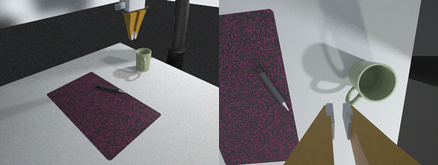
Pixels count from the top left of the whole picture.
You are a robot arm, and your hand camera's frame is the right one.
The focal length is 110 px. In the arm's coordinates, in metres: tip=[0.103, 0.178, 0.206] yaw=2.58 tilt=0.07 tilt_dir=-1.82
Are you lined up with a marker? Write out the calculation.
Marker: at (271, 87)
Where the gripper would land: (332, 77)
Gap right in the image ~ -0.147 m
Gap up in the image ~ -0.022 m
Image right, in the arm's axes = (cos(yaw), sin(yaw)) = (cos(2.58), sin(2.58)) = (-0.846, 0.533)
Image up, in the arm's axes = (-sin(yaw), cos(yaw)) = (-0.533, -0.846)
Move = gap right * image right + gap up * image up = -0.147 * (-0.846, 0.533) + (-0.022) * (-0.533, -0.846) = (0.136, -0.060) m
Target = tip + move = (0.103, 0.178) + (0.136, -0.060) = (0.239, 0.118) m
Distance to move = sqrt(0.136**2 + (-0.060)**2) = 0.149 m
Lined up (within 0.02 m)? 0.149 >= 0.02, so no
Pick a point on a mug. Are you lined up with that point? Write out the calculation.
Mug: at (371, 82)
Where the gripper would land: (332, 77)
Gap right in the image ~ 0.094 m
Gap up in the image ~ -0.011 m
Image right, in the arm's axes = (cos(yaw), sin(yaw)) = (cos(2.58), sin(2.58)) = (-0.846, 0.533)
Image up, in the arm's axes = (-sin(yaw), cos(yaw)) = (-0.533, -0.846)
Move = gap right * image right + gap up * image up = 0.094 * (-0.846, 0.533) + (-0.011) * (-0.533, -0.846) = (-0.074, 0.059) m
Target = tip + move = (0.103, 0.178) + (-0.074, 0.059) = (0.029, 0.237) m
Distance to move = sqrt((-0.074)**2 + 0.059**2) = 0.095 m
Lined up (within 0.02 m)? 0.095 >= 0.02, so no
